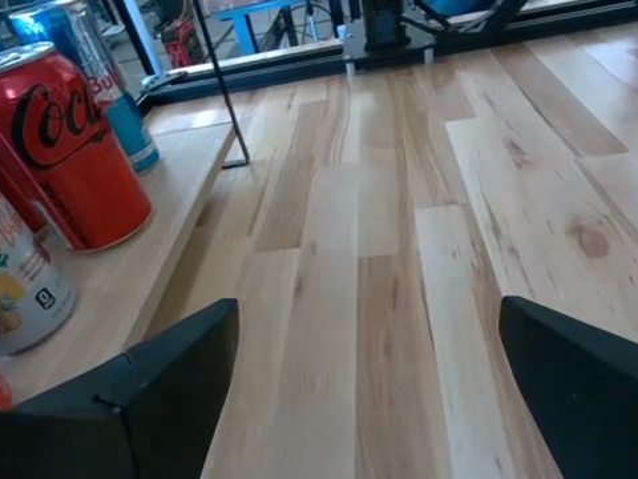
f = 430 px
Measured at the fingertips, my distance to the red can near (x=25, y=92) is 0.234m.
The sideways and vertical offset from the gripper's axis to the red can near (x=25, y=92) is 0.175m left and 0.053m up.
